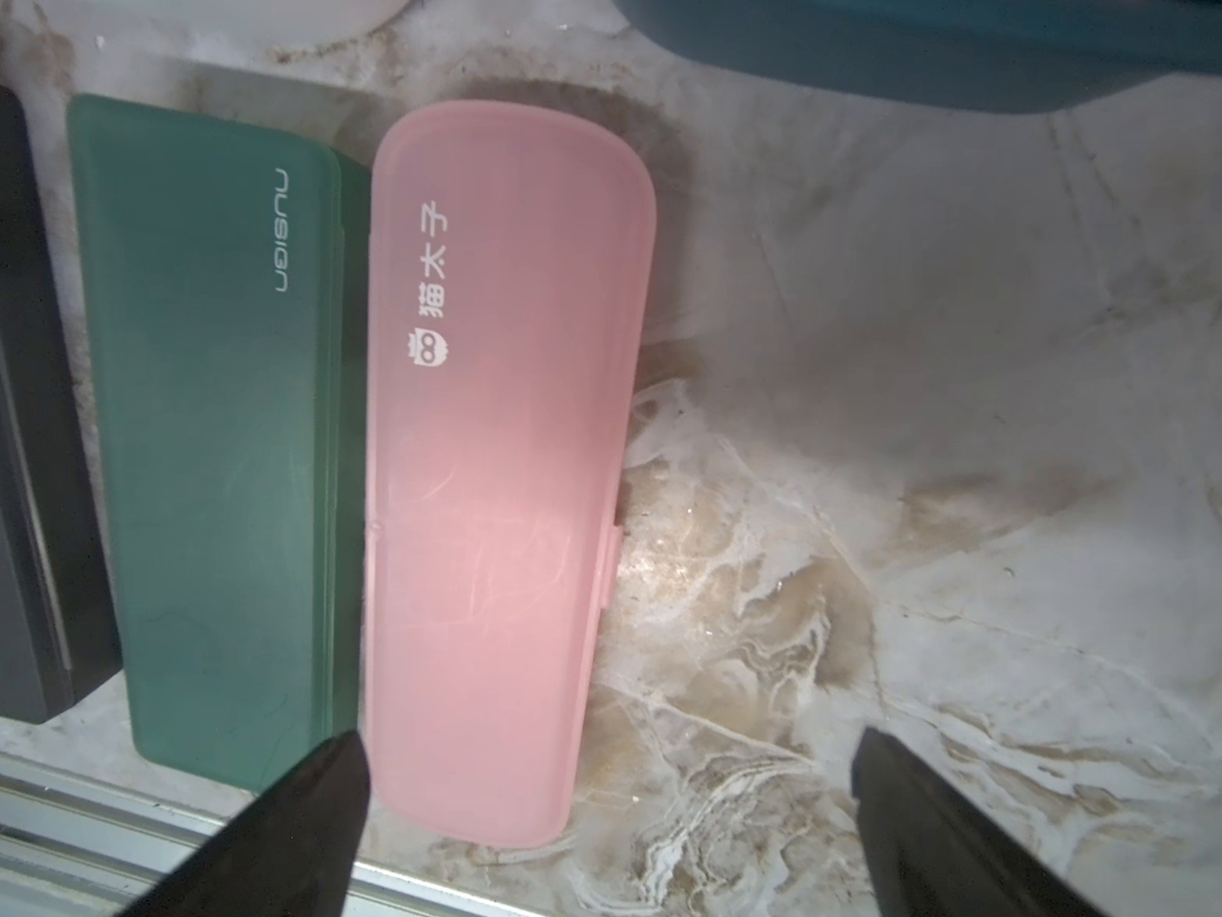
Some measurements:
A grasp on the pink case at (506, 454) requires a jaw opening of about 73 millimeters.
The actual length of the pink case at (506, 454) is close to 215 millimeters.
